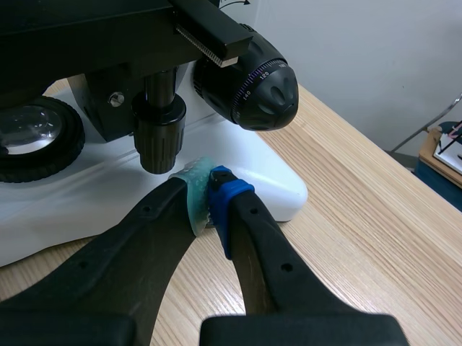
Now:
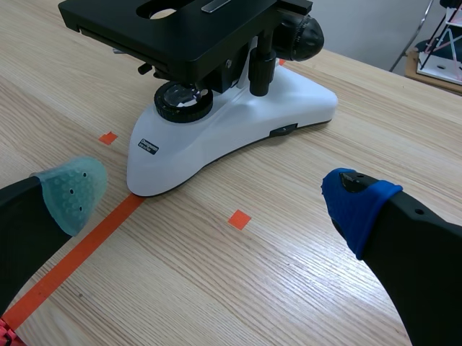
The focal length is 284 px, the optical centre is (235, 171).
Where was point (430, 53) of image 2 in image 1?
[455, 139]
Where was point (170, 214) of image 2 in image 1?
out of view
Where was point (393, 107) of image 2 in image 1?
[388, 220]
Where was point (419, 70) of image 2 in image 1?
[437, 154]
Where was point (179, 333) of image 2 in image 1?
out of view
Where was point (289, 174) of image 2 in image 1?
[182, 301]
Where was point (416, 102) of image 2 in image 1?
[422, 223]
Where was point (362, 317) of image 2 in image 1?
out of view
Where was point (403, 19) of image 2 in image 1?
[435, 91]
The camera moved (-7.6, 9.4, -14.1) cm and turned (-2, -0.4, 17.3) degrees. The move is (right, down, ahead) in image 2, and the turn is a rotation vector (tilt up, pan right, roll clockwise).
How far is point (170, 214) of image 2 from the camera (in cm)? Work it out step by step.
In image 1: out of view, so can't triangulate
Depth by eye ≈ 31.5 cm
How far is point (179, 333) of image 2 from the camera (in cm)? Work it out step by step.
In image 1: out of view, so can't triangulate
Depth by eye ≈ 24.6 cm
